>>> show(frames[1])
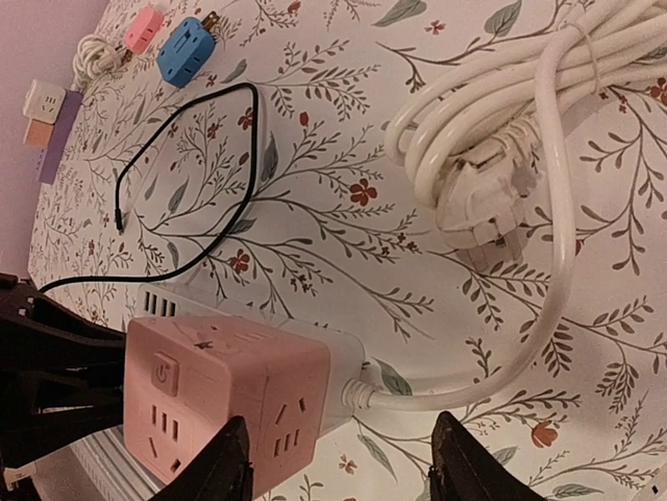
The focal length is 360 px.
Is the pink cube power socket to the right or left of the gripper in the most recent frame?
Left
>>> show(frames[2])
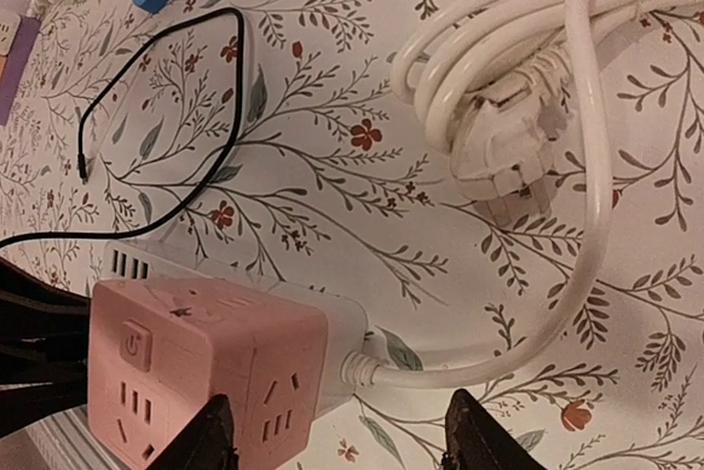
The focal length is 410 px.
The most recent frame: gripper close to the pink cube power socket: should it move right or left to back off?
Right
